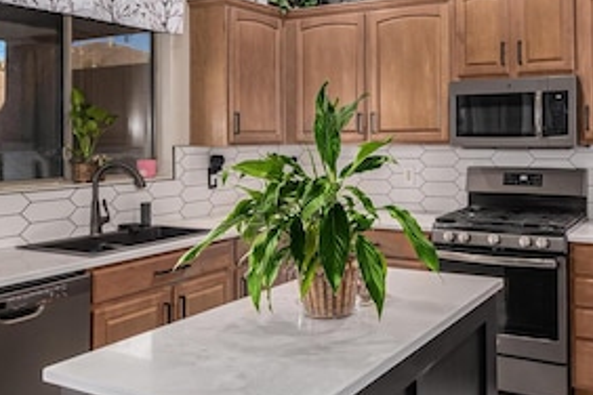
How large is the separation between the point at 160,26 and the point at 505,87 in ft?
6.92

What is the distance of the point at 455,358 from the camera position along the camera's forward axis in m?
1.95

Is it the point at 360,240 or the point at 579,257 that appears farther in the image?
the point at 579,257

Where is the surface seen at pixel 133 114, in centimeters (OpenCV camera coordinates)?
(-99, -53, 420)

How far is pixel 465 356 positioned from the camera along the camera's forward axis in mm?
2018

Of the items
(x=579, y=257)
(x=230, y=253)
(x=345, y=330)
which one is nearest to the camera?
(x=345, y=330)

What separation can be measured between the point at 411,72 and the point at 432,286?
7.36ft

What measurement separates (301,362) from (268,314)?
41 cm

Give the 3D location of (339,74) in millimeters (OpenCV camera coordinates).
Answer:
(310, -851, 4383)

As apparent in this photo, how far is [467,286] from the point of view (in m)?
2.14

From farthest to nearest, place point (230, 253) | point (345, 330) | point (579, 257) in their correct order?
point (230, 253) → point (579, 257) → point (345, 330)

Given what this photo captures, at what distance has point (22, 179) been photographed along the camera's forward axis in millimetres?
3593

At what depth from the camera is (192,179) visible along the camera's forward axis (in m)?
4.41

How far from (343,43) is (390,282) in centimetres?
249

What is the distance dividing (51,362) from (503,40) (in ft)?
9.27

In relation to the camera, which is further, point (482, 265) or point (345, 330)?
point (482, 265)

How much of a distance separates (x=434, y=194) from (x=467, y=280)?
2211 mm

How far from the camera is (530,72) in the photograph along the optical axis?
11.8ft

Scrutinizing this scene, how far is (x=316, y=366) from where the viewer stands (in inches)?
58.4

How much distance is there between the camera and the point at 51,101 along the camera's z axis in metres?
3.72

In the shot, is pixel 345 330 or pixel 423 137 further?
pixel 423 137

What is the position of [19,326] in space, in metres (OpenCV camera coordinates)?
(-1.05, 0.49, 2.78)

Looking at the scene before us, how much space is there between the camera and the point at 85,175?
3.77m
